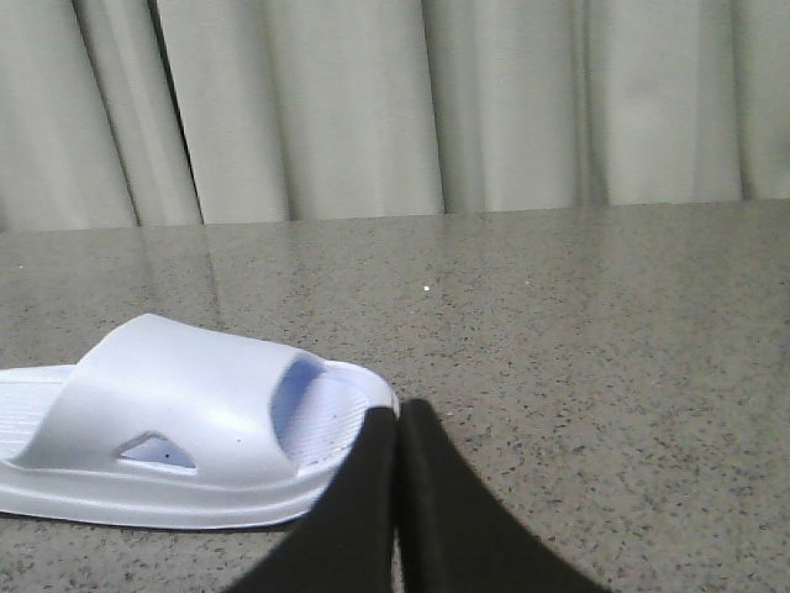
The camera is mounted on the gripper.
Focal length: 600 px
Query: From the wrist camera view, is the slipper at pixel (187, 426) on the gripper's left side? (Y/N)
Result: Y
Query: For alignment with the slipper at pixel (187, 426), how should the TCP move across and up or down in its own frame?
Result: left 79 mm; down 59 mm
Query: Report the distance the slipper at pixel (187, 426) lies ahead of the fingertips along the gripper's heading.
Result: 96 mm
